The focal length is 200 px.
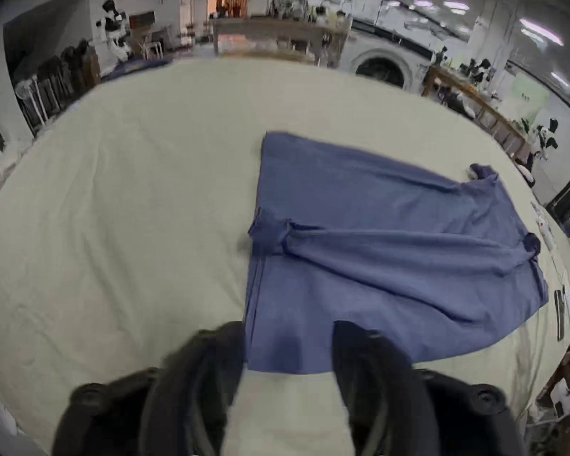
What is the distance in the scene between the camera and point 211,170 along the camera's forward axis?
0.762ft

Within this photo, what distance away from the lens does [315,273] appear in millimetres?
188

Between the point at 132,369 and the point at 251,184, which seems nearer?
the point at 132,369

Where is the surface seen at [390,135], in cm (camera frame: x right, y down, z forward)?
(21.7, -19.3, 35.9)

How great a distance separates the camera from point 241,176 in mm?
235

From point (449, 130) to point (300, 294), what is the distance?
74.1 centimetres

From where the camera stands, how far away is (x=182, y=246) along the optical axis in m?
0.177

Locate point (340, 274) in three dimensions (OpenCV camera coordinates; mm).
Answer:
(53, 45, 189)

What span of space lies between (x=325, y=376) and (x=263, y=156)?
253 millimetres

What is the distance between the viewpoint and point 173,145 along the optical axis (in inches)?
9.86

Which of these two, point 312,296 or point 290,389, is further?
point 312,296

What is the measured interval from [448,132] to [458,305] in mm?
606

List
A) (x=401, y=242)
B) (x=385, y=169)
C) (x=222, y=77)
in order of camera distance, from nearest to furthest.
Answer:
(x=401, y=242), (x=385, y=169), (x=222, y=77)

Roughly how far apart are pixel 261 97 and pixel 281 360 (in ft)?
1.450

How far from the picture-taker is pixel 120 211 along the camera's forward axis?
18.3 cm

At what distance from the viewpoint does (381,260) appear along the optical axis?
0.645ft

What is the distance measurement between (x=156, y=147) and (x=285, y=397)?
336 mm

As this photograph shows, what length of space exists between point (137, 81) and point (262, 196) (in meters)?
0.627

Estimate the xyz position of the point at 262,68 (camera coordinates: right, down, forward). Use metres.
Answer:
(-0.069, -0.498, 0.511)

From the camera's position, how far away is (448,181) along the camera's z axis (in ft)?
0.946

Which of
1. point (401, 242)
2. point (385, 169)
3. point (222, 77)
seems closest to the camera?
point (401, 242)

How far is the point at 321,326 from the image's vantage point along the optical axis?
16.1cm

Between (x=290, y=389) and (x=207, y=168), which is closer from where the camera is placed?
(x=290, y=389)
